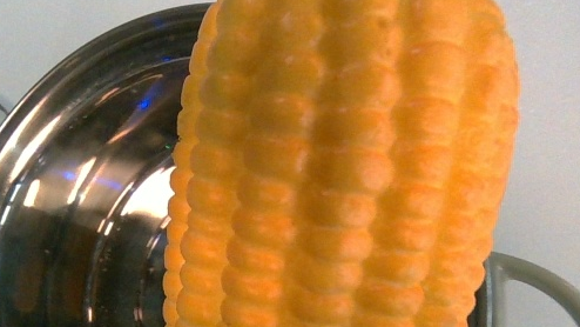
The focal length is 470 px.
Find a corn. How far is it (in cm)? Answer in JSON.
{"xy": [348, 122], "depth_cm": 5.6}
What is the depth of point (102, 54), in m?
0.220
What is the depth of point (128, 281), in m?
0.304
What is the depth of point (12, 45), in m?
0.428
